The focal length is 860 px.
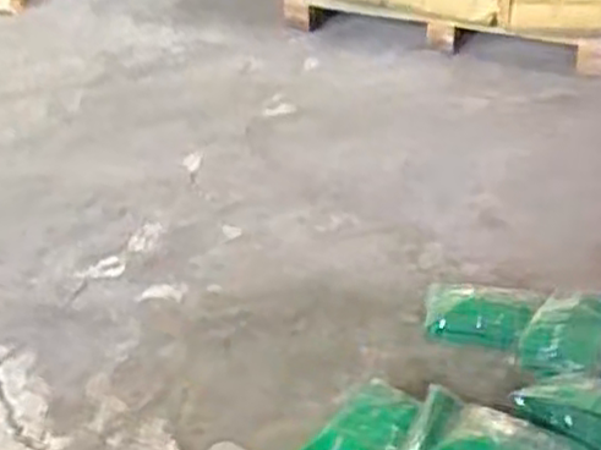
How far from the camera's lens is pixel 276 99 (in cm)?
259.0

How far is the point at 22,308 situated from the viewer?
190.1 cm

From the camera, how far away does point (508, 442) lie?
125.7cm

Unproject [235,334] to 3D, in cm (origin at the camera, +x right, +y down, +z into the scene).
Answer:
(-13.1, 22.4, 175.1)

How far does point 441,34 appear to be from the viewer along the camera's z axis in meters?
2.495

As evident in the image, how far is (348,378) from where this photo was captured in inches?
62.53

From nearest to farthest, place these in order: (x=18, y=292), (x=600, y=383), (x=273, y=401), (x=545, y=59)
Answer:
(x=600, y=383), (x=273, y=401), (x=18, y=292), (x=545, y=59)

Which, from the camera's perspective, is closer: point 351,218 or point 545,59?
point 351,218

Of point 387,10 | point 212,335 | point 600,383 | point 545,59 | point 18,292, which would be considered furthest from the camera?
point 387,10

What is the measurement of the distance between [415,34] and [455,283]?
1.083 meters

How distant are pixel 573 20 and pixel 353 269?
0.911 m

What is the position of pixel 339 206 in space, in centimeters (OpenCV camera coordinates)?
(9.9, -4.6, 215.2)

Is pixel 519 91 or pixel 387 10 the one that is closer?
pixel 519 91

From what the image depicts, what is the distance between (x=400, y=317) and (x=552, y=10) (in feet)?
3.290

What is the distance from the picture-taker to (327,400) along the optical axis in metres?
1.526

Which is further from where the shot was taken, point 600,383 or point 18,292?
point 18,292

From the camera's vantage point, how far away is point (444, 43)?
2482mm

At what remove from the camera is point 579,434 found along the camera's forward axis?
124.4 centimetres

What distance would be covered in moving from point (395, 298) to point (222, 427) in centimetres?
47.8

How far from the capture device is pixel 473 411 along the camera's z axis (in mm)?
1352

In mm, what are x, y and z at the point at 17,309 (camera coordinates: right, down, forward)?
(-606, 188, 1917)

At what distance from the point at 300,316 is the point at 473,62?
1032 mm

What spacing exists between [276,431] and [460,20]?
1425 millimetres
